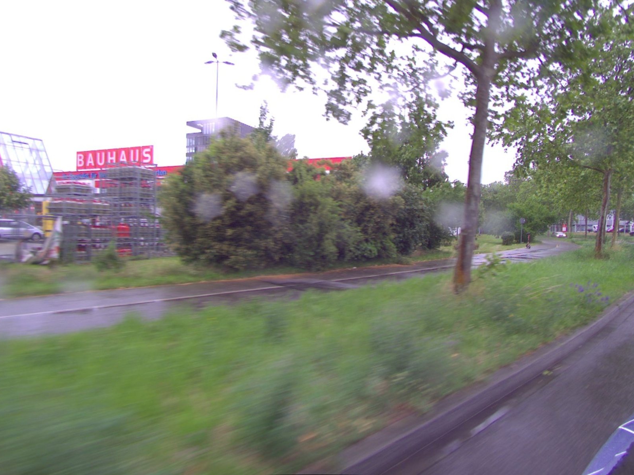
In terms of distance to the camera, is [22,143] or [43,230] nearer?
[43,230]

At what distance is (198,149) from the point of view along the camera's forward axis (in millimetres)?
11262

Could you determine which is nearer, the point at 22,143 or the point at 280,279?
the point at 280,279

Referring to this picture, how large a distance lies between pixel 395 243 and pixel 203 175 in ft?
30.1

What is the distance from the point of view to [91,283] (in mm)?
8809

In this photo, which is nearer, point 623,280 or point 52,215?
point 623,280

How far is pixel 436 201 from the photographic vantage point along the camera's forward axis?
21311 millimetres

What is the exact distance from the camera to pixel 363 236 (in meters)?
14.7

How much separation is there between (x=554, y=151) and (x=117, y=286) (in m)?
18.8

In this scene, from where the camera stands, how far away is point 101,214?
50.9 ft

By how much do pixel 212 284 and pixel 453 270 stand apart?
557cm

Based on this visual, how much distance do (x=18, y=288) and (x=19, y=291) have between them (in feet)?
0.37

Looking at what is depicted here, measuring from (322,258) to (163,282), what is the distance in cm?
512

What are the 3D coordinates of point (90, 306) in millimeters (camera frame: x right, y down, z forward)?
(-3906, 1151, 6797)

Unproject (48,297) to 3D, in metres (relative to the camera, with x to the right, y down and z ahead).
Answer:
(-5.39, 1.15, 7.90)

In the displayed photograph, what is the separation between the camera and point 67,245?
14397 mm

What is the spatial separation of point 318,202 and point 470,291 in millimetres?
7771

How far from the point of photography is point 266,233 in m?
12.1

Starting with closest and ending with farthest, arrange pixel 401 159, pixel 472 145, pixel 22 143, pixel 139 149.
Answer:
pixel 472 145, pixel 401 159, pixel 139 149, pixel 22 143

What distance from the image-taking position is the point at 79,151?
63.2 meters

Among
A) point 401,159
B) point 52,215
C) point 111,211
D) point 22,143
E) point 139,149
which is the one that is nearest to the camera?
point 52,215

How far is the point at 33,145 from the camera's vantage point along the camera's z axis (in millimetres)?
66343

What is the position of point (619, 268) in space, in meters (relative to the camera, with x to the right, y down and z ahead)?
(9.65, 0.94, 12.58)
